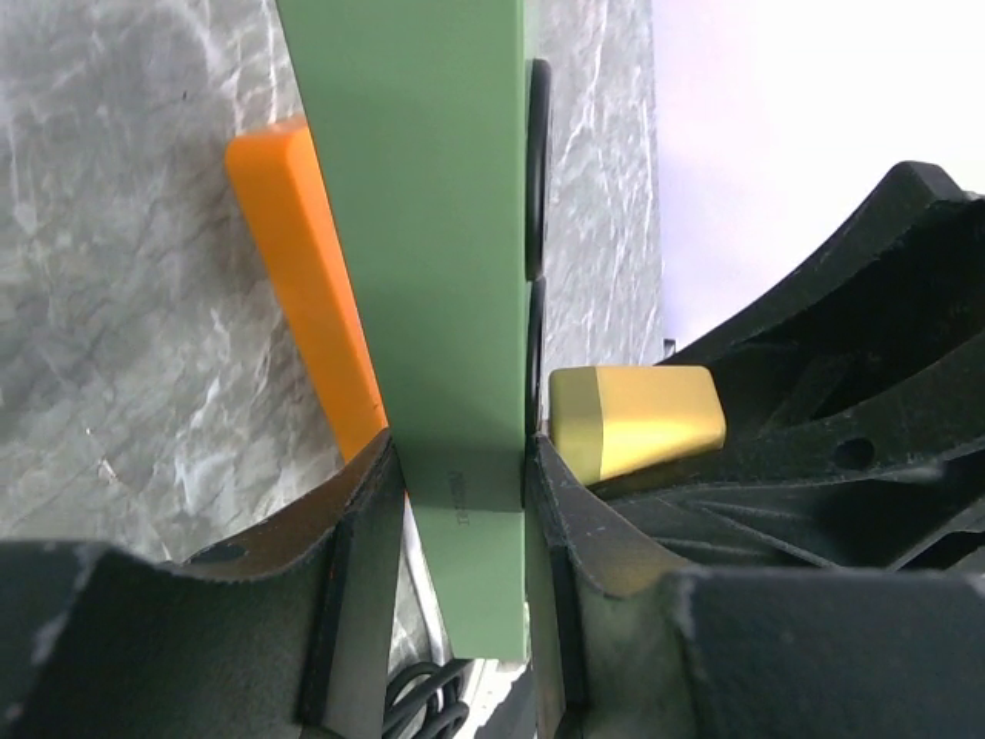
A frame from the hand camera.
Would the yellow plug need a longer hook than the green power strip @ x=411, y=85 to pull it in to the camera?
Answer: yes
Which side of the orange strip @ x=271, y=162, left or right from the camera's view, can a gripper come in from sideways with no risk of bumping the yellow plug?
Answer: left
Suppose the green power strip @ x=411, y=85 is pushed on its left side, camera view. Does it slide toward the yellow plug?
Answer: yes
